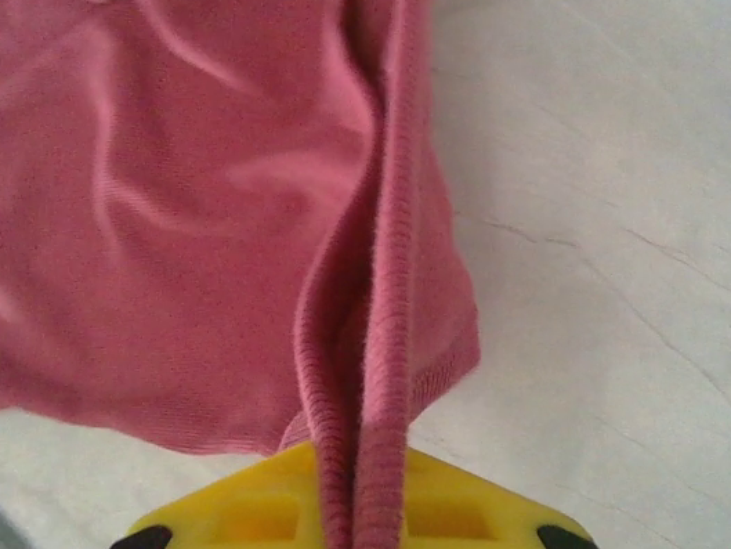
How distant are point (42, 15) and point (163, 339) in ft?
0.518

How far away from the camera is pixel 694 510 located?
7.05 inches

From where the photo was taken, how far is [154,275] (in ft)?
0.730

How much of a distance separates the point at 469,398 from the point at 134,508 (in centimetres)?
15.9

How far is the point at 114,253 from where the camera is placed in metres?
0.227

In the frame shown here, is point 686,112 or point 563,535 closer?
point 563,535

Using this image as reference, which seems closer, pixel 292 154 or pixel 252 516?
pixel 252 516

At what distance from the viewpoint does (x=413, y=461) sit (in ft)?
0.265

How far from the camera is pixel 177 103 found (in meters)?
0.219

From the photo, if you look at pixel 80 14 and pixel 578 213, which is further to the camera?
pixel 80 14

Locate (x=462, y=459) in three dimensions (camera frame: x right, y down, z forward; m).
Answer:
(0.035, 0.067, 0.199)

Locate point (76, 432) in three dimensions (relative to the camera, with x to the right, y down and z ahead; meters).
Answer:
(-0.136, 0.074, 0.251)

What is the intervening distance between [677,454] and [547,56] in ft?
0.457

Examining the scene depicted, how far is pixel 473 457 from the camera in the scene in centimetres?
19.8

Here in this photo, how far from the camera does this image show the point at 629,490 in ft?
0.605

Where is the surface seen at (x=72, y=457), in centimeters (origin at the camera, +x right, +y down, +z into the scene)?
(-13.9, 8.6, 25.1)

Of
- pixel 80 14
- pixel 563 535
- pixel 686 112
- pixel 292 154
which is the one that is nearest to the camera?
pixel 563 535

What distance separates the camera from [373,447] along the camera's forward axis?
70mm

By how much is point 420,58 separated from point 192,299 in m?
0.127

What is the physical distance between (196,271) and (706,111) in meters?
0.189

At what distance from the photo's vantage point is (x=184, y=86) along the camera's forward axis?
8.55 inches

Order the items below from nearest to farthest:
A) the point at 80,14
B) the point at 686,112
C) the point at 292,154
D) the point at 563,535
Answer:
1. the point at 563,535
2. the point at 686,112
3. the point at 292,154
4. the point at 80,14

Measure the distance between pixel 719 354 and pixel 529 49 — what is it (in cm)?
11.8
